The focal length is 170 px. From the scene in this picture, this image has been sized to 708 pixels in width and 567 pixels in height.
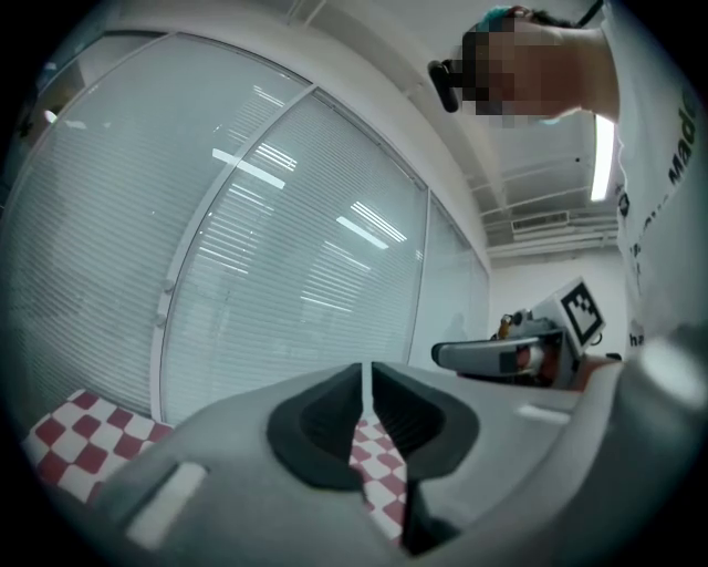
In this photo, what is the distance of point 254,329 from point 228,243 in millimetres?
283

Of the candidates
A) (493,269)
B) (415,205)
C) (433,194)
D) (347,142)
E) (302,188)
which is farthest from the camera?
(493,269)

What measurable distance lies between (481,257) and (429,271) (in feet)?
5.215

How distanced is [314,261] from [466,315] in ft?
5.326

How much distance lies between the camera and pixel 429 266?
1.109 metres

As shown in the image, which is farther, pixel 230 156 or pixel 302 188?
pixel 302 188

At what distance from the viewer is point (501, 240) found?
2.408 m

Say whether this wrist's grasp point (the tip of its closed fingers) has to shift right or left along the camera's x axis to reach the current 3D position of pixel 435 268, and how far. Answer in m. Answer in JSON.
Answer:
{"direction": "right", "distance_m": 0.537}

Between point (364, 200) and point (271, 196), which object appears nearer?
point (271, 196)

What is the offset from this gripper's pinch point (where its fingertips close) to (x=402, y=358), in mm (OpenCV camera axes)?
(224, 379, 765)

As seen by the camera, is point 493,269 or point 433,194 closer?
point 433,194

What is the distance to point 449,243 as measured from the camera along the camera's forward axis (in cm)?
138.3

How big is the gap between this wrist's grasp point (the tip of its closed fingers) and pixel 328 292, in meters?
0.547

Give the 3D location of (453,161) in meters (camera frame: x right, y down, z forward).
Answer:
(1.214, -1.590, 1.753)

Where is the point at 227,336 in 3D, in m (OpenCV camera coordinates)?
(-0.402, 0.165, 0.411)

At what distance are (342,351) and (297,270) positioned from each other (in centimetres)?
37.0

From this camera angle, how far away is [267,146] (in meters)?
0.490

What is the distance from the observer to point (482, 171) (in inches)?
71.01

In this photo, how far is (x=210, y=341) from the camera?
0.377 metres

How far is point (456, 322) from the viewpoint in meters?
1.370

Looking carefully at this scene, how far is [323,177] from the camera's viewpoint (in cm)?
65.1

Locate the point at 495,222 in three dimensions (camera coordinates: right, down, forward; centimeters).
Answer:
(232.9, -103.4, 234.8)

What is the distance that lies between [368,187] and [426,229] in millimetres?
530

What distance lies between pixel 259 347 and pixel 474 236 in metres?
2.408

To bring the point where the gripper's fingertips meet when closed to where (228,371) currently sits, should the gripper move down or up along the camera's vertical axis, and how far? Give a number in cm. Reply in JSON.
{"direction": "down", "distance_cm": 22.4}

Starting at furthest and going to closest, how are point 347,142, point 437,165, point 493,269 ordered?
point 493,269
point 437,165
point 347,142

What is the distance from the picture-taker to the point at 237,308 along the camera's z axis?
1.438ft
